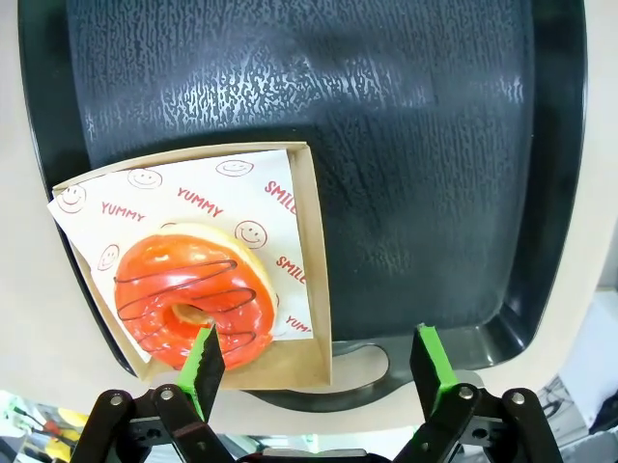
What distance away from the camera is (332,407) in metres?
0.209

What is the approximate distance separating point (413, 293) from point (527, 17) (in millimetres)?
178

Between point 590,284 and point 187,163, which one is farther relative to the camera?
point 590,284

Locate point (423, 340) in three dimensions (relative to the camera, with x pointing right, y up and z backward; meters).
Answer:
(0.041, -0.036, -0.118)

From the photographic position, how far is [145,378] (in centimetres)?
20.9

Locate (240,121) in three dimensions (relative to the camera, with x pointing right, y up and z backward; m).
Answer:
(-0.034, 0.058, -0.163)

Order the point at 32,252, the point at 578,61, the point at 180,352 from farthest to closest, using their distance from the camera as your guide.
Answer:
the point at 32,252 → the point at 180,352 → the point at 578,61

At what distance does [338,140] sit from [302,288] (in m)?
0.077

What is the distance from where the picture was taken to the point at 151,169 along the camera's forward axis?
145 mm

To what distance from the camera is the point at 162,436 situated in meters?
0.087

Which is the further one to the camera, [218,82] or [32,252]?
[32,252]

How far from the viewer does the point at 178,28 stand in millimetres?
140

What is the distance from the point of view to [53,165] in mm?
151

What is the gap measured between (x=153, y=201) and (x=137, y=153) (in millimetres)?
37

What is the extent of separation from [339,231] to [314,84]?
3.12 inches

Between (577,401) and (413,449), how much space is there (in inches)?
73.15

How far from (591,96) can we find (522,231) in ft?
0.330

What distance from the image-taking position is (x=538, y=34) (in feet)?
0.445

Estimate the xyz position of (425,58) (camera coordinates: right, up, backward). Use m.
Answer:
(0.056, 0.088, -0.148)

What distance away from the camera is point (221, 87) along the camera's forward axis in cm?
15.5

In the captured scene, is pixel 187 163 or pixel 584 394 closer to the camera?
pixel 187 163

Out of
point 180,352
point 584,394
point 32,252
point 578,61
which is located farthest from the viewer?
point 584,394

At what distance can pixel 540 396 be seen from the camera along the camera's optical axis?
168.4 centimetres
